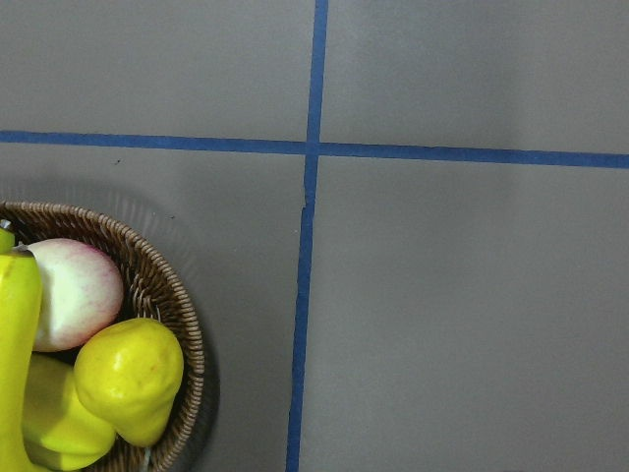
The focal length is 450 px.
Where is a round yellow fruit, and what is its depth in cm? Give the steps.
Pixel: (128, 378)
Opposite edges: (90, 339), (172, 404)
Apparent span = √((172 - 90)² + (404 - 339)²) = 105 px
Actual span ≈ 7.1 cm
Depth = focal length × actual span / apparent span = 450 × 7.1 / 105 = 30.4 cm
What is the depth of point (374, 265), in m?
0.349
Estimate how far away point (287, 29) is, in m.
0.353
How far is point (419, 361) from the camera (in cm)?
34.7
